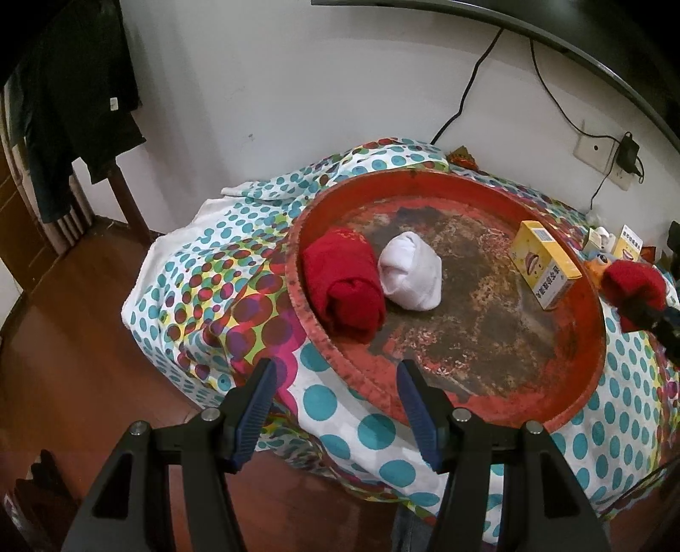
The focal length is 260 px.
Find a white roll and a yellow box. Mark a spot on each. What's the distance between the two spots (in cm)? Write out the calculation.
White roll: pixel (410, 272), depth ≈ 18.6 cm
Yellow box: pixel (544, 266), depth ≈ 19.8 cm
Difference across the image ≈ 15.4 cm
Depth difference = 19.8 - 18.6 = 1.2 cm
Total distance = sqrt(difference across the image^2 + depth difference^2) = sqrt(15.4^2 + 1.2^2) = 15.4 cm
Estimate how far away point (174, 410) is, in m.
0.726
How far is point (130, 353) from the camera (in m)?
0.863
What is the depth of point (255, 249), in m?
0.406
